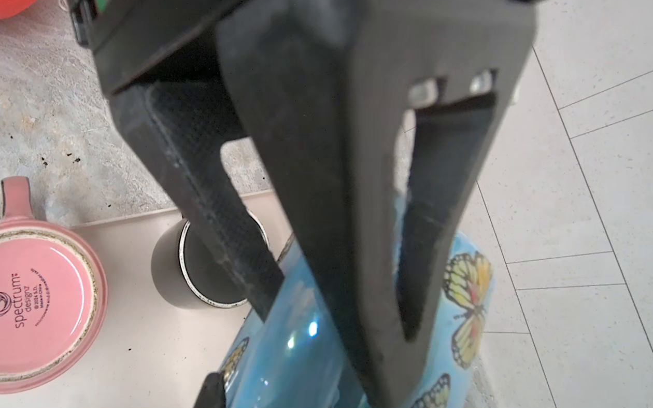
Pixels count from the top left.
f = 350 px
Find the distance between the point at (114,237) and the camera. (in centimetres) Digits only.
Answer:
29.8
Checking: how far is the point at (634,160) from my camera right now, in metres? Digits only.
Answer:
0.469
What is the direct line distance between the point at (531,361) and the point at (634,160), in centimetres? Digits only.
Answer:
29.0
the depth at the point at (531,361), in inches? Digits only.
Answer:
22.9
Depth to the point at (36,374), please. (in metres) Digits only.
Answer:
0.162
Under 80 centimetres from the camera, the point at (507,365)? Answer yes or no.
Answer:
yes
